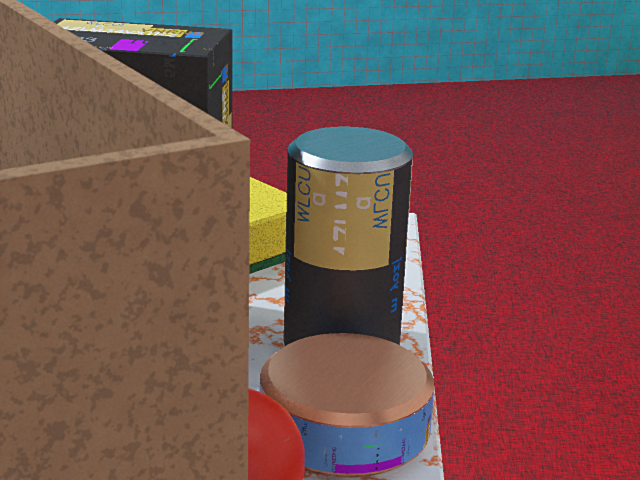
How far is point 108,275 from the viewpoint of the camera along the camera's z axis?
0.28 m

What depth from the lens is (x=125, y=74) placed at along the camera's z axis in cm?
34.0

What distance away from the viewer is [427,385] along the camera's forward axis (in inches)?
21.28

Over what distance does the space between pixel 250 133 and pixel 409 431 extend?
100.88 inches

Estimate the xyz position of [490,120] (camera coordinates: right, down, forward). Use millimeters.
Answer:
(487, -342, 3227)

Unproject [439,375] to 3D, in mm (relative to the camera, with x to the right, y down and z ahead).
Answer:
(201, 228, 1896)

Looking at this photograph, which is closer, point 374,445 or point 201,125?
point 201,125

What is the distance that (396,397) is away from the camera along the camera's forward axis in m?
0.53

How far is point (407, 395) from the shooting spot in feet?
1.74

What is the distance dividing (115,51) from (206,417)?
30.5cm

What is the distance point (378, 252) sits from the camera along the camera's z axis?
587 millimetres

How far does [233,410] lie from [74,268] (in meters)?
0.07

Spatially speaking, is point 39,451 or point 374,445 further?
point 374,445

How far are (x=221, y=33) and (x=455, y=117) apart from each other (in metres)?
2.68

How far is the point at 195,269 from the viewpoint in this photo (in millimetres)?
293

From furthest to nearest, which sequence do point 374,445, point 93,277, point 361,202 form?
point 361,202
point 374,445
point 93,277

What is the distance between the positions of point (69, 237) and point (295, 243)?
32.9 centimetres

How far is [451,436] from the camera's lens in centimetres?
172.8

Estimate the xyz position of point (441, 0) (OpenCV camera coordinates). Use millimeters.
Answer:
(374, -738, 3477)

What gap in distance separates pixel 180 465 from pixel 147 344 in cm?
4.1

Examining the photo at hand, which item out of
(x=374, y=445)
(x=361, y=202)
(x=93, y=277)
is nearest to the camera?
(x=93, y=277)

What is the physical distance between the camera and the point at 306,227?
1.921ft

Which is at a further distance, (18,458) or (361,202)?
(361,202)
